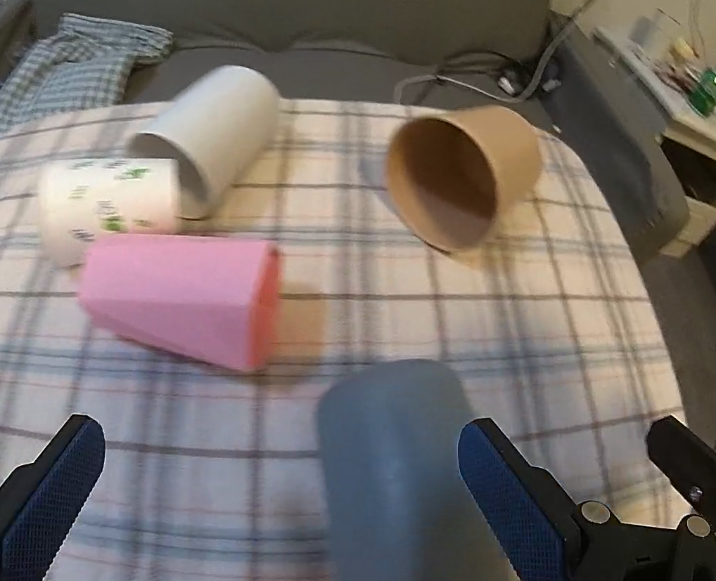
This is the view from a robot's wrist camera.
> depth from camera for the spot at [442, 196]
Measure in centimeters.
31.2
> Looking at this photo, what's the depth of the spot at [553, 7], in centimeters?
80.7
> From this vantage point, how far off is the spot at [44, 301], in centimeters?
21.9
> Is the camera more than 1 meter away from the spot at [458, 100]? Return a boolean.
false
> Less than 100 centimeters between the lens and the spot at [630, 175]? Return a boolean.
true
